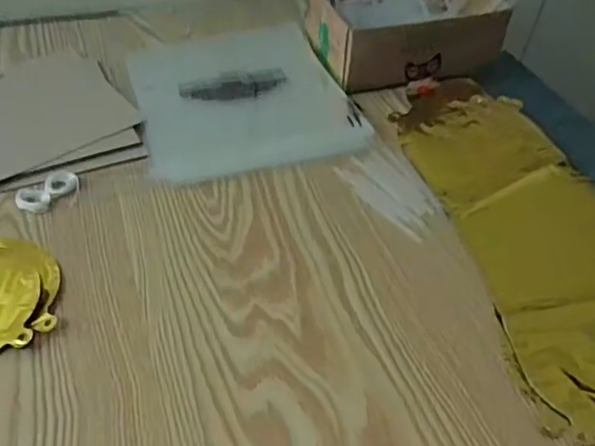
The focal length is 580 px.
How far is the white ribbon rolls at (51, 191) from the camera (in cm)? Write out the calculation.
Opposite edges: (18, 208), (77, 176)
Actual size: about 5.8 cm
Apparent size = sqrt((77 - 18)^2 + (208 - 176)^2) = 67 px
Distance from the camera = focal length * actual size / apparent size = 580 * 5.8 / 67 = 50.2 cm
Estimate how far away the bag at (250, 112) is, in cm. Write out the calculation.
Opposite edges: (150, 170), (372, 128)
Actual size: about 23.6 cm
Apparent size = sqrt((372 - 150)^2 + (170 - 128)^2) = 226 px
Distance from the camera = focal length * actual size / apparent size = 580 * 23.6 / 226 = 60.6 cm
